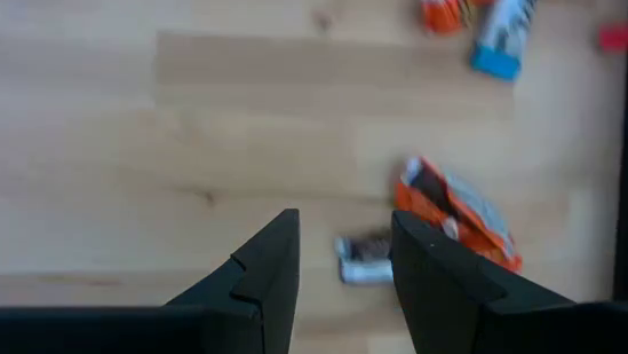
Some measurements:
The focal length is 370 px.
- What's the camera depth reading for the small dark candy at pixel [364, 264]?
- 217 mm
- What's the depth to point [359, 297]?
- 231 mm
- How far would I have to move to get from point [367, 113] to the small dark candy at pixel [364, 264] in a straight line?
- 88 mm
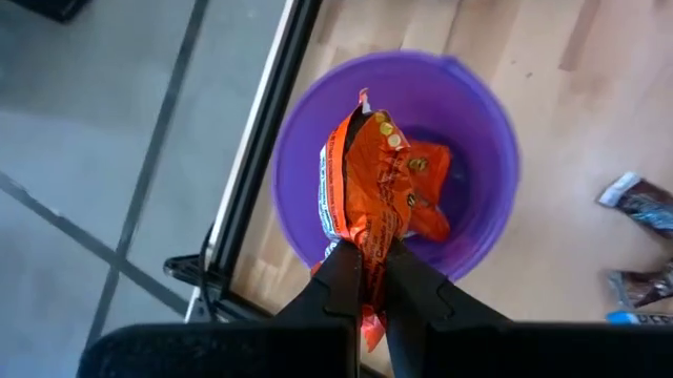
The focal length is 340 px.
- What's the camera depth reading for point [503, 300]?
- 278 mm
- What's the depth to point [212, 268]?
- 358 mm
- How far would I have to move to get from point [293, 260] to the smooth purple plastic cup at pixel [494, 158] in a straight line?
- 220 mm
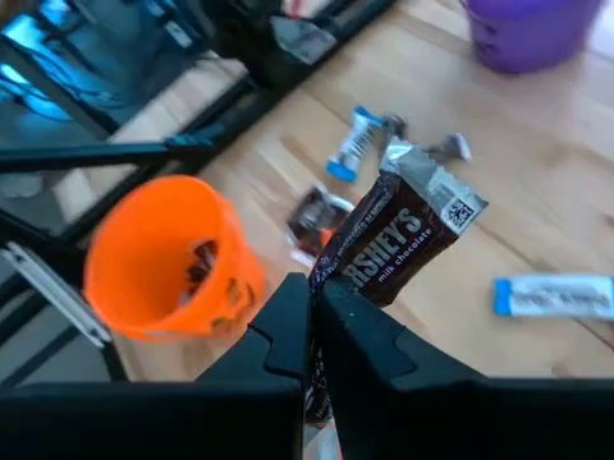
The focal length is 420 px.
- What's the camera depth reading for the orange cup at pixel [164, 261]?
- 439 mm
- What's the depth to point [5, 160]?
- 385 mm
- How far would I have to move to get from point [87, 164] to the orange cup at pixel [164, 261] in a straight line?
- 134 mm
